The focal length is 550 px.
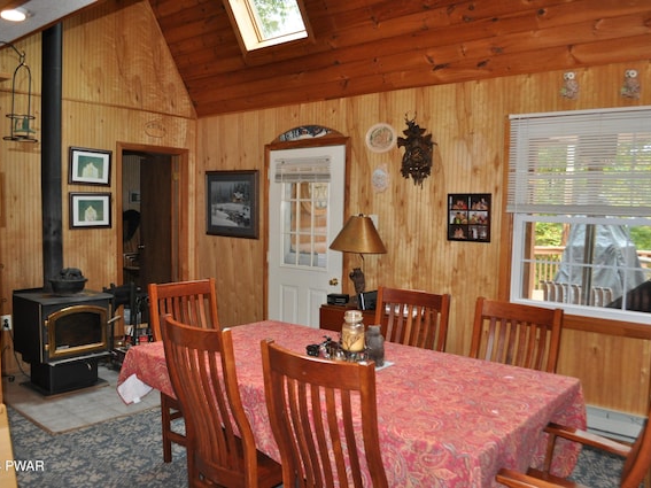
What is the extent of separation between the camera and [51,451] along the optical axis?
3122mm

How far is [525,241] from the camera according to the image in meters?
3.77

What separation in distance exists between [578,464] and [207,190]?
4.27 meters

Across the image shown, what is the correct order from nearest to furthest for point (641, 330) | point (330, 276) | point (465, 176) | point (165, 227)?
point (641, 330)
point (465, 176)
point (330, 276)
point (165, 227)

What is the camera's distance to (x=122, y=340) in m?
5.15

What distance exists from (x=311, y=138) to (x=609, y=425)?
3.13 m

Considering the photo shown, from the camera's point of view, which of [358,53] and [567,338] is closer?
[567,338]

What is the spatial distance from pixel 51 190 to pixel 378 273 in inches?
104

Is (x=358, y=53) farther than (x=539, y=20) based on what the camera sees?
Yes

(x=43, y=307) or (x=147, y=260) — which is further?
(x=147, y=260)

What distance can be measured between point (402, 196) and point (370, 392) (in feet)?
9.81

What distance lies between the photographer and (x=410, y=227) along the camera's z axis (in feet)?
14.0

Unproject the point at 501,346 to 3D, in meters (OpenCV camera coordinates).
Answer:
(0.82, 0.48, 2.56)

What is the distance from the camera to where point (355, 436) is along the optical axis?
162 cm

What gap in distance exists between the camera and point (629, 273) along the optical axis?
3.44 m

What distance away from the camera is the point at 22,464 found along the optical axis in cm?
296

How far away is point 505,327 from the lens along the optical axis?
2.57m

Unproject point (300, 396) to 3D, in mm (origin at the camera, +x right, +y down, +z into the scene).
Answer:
(-73, 442, 1589)

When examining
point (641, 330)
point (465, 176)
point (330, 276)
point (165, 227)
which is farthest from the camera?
point (165, 227)

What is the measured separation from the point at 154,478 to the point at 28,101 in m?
3.37

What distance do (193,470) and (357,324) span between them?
2.94 ft

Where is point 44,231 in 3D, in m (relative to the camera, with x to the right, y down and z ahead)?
(-2.18, -0.10, 4.26)

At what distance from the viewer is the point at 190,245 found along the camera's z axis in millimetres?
5927
